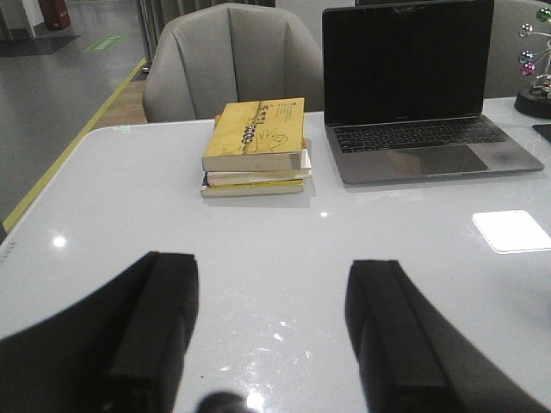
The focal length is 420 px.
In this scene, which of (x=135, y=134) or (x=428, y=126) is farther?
(x=135, y=134)

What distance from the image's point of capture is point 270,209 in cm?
60.1

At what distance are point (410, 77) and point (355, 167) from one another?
23.5cm

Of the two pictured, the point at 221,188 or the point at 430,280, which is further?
the point at 221,188

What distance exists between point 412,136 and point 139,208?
1.563 ft

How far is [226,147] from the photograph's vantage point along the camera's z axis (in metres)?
0.632

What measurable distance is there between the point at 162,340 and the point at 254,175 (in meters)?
0.547

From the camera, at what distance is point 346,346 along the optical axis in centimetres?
40.3

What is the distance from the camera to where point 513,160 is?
0.659 metres

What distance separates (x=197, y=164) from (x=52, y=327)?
2.171 feet

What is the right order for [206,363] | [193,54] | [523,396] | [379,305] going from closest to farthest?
1. [523,396]
2. [379,305]
3. [206,363]
4. [193,54]

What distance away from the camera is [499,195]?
1.953 feet

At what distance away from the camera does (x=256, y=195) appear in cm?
63.3

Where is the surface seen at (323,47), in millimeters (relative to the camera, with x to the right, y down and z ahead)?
(84, -249, 756)

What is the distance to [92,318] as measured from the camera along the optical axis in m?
0.079

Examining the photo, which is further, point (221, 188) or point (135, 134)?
point (135, 134)

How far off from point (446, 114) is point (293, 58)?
0.434 m

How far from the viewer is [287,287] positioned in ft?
1.544

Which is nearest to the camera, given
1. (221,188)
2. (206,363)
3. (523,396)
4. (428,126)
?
(523,396)

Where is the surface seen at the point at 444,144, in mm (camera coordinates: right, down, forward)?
(285, -73, 717)

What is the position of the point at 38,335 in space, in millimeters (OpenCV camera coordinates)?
(-41, 25, 73)

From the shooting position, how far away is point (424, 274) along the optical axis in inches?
18.71

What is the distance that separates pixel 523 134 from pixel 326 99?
1.146 ft
